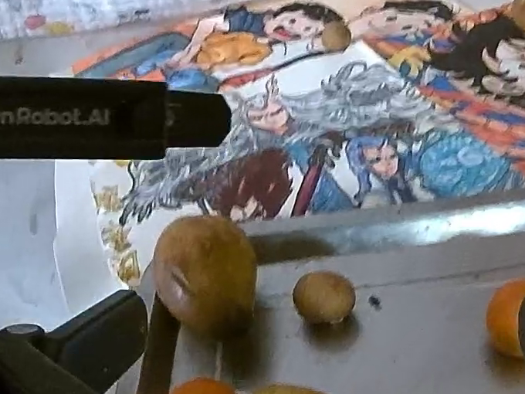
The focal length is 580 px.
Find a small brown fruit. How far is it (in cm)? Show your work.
Position in the image: (323, 295)
Edge pixels: (292, 297), (355, 297)
Size in pixels = 355 - 292 = 63 px
Real size: about 3.0 cm
Depth = focal length * real size / size in pixels = 580 * 3.0 / 63 = 27.6 cm
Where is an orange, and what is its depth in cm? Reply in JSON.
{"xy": [503, 306], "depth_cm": 24.2}
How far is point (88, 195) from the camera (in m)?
0.36
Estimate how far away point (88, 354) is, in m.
0.10
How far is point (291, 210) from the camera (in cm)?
34.2
